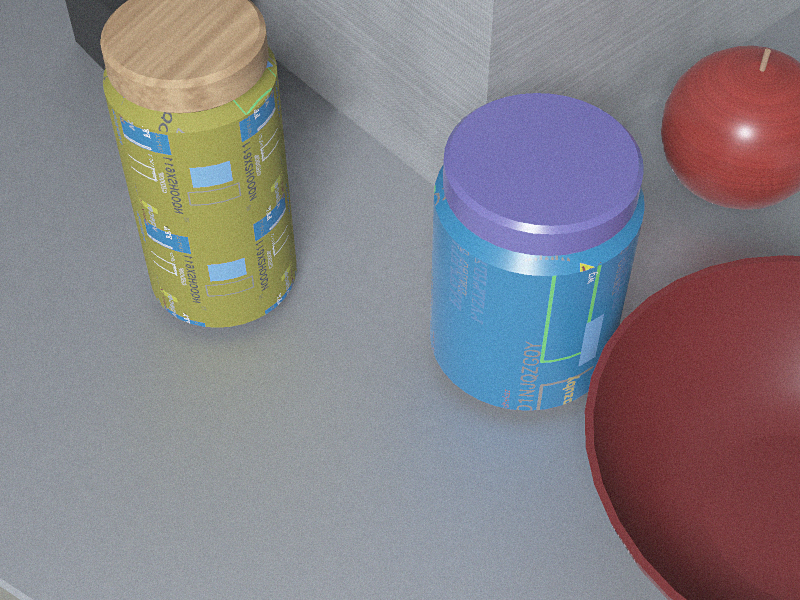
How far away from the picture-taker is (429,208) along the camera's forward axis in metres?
0.568

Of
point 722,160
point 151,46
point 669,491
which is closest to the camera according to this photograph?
point 151,46

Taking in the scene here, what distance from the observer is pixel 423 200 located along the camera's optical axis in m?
0.571

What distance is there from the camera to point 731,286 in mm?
479

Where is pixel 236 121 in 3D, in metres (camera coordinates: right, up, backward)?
(-0.057, 0.063, -0.436)

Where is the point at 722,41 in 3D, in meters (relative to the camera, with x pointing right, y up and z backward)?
(0.162, 0.130, -0.622)

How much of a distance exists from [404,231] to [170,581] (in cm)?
19.2

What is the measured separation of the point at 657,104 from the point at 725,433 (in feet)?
0.643

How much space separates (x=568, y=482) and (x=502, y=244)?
0.108m

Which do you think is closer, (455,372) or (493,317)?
(493,317)

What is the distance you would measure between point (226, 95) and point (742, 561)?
0.249 m

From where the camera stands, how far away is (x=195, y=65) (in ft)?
1.389

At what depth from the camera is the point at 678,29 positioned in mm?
582

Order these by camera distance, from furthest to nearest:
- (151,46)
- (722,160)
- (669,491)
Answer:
(722,160)
(669,491)
(151,46)

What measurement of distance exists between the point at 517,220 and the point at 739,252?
0.175 metres

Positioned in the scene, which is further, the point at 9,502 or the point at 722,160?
the point at 722,160

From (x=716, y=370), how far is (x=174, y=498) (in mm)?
216

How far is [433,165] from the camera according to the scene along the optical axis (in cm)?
56.7

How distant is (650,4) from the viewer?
0.550 meters

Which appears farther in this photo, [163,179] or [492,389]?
[492,389]

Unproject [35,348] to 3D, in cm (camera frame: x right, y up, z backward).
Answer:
(-15.2, -2.0, -51.7)

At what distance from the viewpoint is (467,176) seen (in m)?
0.429

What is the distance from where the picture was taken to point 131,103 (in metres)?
0.435
